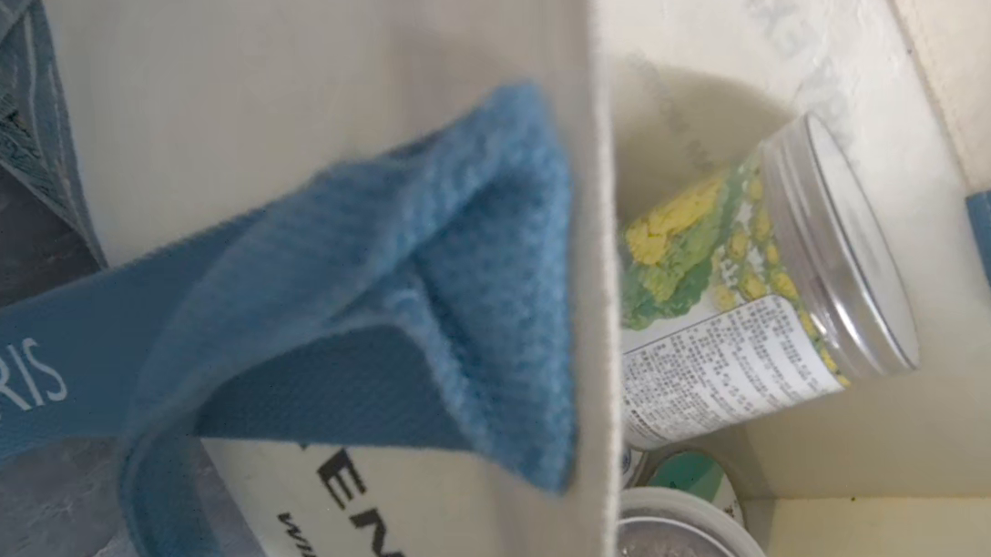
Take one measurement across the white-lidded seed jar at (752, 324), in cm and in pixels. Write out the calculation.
Physical size: about 7.1 cm
Edges: (706, 179), (779, 409)
Apparent size = sqrt((779 - 706)^2 + (409 - 179)^2) = 241 px
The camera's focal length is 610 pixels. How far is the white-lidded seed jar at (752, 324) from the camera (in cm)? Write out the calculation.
Distance = focal length * physical size / apparent size = 610 * 7.1 / 241 = 18.0 cm
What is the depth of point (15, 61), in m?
0.15
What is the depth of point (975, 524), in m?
0.23
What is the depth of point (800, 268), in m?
0.17
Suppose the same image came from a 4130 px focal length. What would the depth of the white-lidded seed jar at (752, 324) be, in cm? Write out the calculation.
Distance = focal length * physical size / apparent size = 4130 * 7.1 / 241 = 121.7 cm
